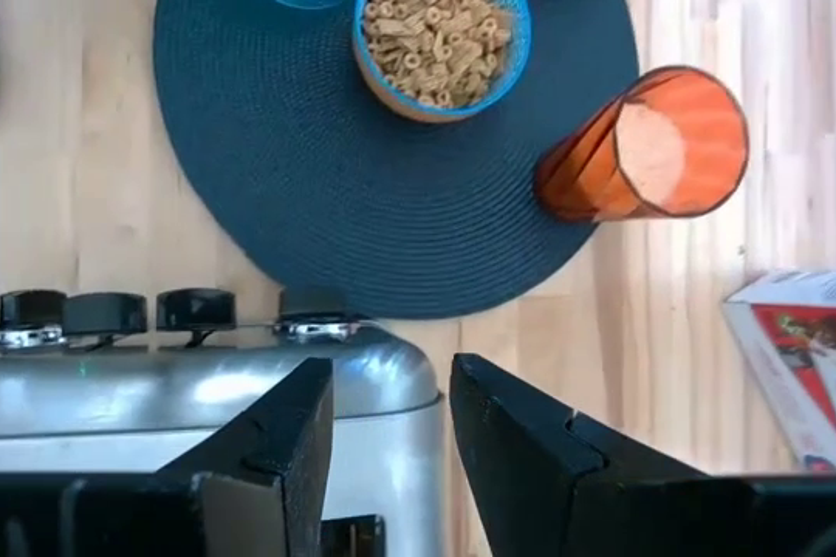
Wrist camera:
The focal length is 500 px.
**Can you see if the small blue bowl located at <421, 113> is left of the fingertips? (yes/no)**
No.

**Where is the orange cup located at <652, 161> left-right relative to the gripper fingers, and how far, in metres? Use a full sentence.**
The lateral shift required before the jaws line up with the orange cup located at <652, 161> is 0.190m right.

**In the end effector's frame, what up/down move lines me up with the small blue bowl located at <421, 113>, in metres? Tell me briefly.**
It's 0.043m up.

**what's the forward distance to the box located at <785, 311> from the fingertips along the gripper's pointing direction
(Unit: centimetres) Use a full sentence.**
The gripper's remaining advance to be level with the box located at <785, 311> is 24.1cm.

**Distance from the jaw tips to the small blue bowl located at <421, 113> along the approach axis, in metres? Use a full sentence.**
The forward distance from the fingertips along the gripper's pointing direction to the small blue bowl located at <421, 113> is 0.261m.

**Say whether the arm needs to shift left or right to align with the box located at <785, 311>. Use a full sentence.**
The box located at <785, 311> is positioned to the gripper's right.

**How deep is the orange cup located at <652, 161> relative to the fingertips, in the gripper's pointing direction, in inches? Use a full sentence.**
Measured along the approach axis, the fingertips are short of the orange cup located at <652, 161> by 9.6in.

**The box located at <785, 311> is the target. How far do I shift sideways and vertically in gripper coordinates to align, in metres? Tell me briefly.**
It's 0.311m right and 0.095m down.

